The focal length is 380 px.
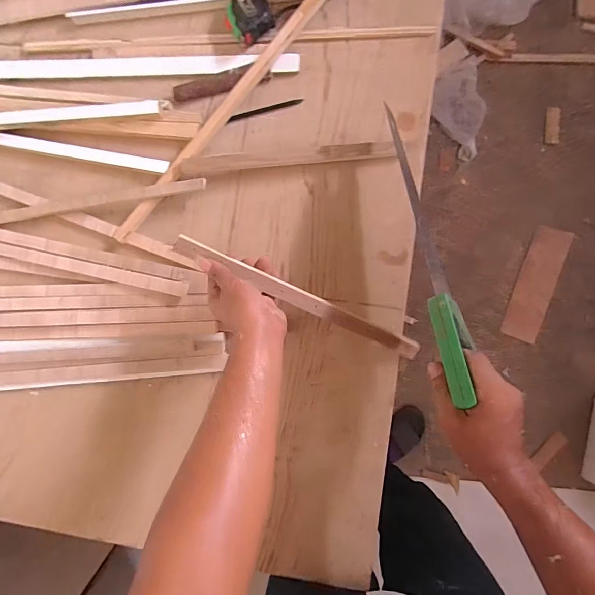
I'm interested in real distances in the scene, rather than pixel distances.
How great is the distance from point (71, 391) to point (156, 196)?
0.349 meters

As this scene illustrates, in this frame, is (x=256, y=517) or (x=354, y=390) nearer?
(x=256, y=517)

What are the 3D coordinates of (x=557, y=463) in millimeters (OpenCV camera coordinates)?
(844, 538, 1232)

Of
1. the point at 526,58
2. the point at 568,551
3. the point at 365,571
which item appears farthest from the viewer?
the point at 526,58

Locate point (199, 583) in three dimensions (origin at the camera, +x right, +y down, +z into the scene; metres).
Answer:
(-0.077, 0.224, 0.296)

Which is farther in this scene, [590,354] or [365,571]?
[590,354]

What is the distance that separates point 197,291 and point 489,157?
1.238 meters

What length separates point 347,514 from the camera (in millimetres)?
572

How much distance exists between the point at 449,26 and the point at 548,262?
882 millimetres

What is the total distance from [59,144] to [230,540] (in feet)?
2.154

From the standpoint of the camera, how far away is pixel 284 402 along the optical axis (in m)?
0.596

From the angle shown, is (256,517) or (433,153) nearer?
(256,517)

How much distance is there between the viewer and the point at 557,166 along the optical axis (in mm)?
1327

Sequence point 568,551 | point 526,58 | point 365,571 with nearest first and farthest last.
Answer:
point 568,551 < point 365,571 < point 526,58

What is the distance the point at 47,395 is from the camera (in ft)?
2.057

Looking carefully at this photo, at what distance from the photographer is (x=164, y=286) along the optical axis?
589 mm

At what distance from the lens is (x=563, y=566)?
330 mm

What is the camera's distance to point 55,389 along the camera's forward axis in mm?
625

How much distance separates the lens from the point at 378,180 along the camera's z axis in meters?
0.593

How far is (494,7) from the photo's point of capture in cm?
122.3

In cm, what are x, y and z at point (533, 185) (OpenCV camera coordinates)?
(83.7, -39.6, 133.8)

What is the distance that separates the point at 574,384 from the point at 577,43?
1198mm

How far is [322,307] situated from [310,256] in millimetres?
107
